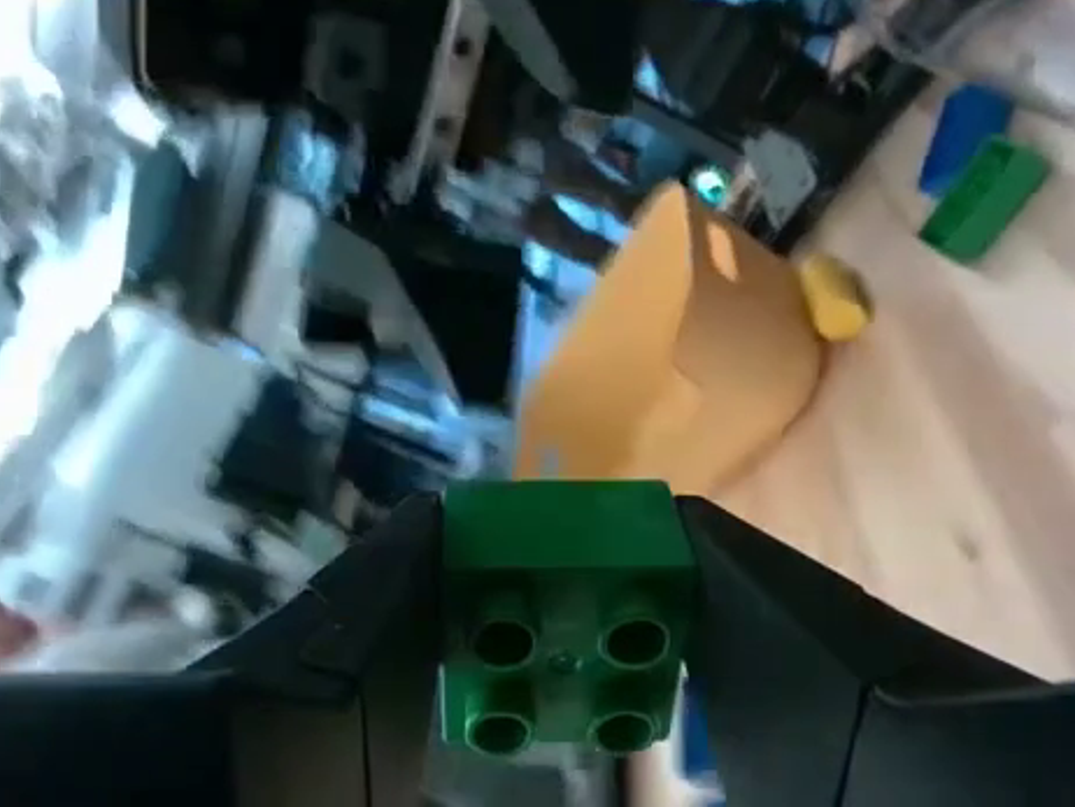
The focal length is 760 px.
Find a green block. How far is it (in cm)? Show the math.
Position in the image: (568, 563)
Endpoints: (568, 482), (568, 743)
Size in the image = 743 − 482 = 261 px
True size ≈ 3.4 cm
Distance from the camera = focal length × true size ÷ size in the image = 760 × 3.4 ÷ 261 = 9.9 cm
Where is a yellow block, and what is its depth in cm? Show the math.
Position in the image: (834, 287)
Endpoints: (821, 254), (849, 338)
Size in the image = √((849 − 821)² + (338 − 254)²) = 89 px
True size ≈ 6.1 cm
Distance from the camera = focal length × true size ÷ size in the image = 760 × 6.1 ÷ 89 = 52.1 cm
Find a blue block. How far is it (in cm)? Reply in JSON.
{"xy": [978, 110], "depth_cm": 42.6}
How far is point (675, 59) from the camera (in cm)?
52.4
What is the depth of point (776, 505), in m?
0.500
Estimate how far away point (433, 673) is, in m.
0.086
